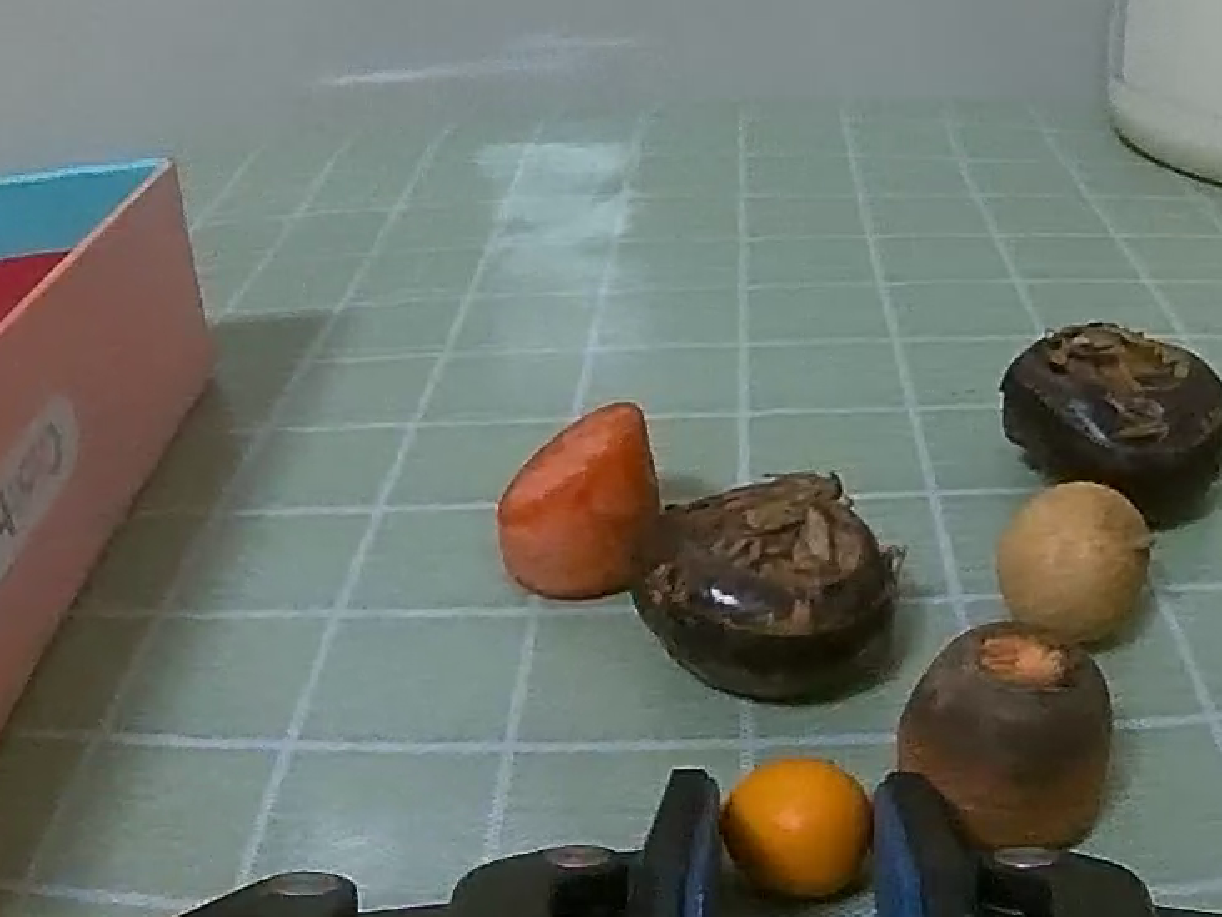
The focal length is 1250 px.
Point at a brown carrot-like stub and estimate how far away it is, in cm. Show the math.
Location: (1009, 737)
Opposite edges: (910, 697), (1109, 783)
Size in pixels = √((1109 − 910)² + (783 − 697)²) = 217 px
Real size ≈ 3.0 cm
Distance from the camera = focal length × real size ÷ size in pixels = 1250 × 3.0 ÷ 217 = 17.3 cm
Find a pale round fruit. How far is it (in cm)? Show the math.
Location: (1076, 562)
Opposite edges: (1002, 530), (1146, 593)
Size in pixels = √((1146 − 1002)² + (593 − 530)²) = 157 px
Real size ≈ 2.6 cm
Distance from the camera = focal length × real size ÷ size in pixels = 1250 × 2.6 ÷ 157 = 20.7 cm
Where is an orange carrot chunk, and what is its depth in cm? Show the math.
Location: (579, 504)
Opposite edges: (567, 428), (588, 598)
Size in pixels = √((588 − 567)² + (598 − 428)²) = 171 px
Real size ≈ 3.1 cm
Distance from the camera = focal length × real size ÷ size in pixels = 1250 × 3.1 ÷ 171 = 22.7 cm
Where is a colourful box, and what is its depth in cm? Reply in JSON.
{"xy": [17, 504], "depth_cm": 19.4}
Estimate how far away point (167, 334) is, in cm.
26.4
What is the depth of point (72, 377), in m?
0.22
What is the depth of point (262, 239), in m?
0.38
